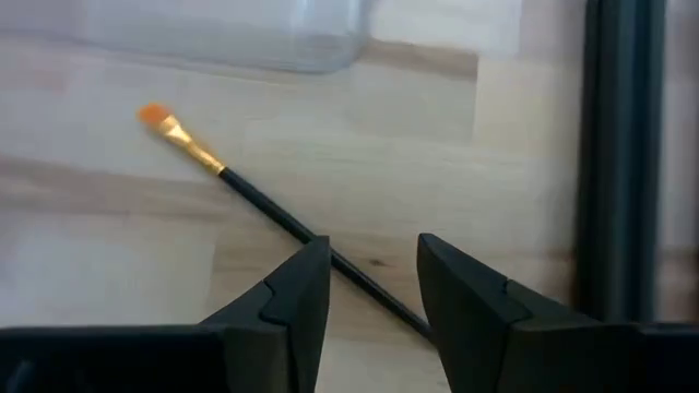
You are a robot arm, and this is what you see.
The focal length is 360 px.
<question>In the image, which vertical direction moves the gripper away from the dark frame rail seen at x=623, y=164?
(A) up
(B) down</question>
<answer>(B) down</answer>
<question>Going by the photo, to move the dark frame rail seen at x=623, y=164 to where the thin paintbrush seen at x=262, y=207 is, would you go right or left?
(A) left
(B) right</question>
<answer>(A) left</answer>
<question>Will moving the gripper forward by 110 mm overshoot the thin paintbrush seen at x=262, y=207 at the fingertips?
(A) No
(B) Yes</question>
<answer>(B) Yes</answer>
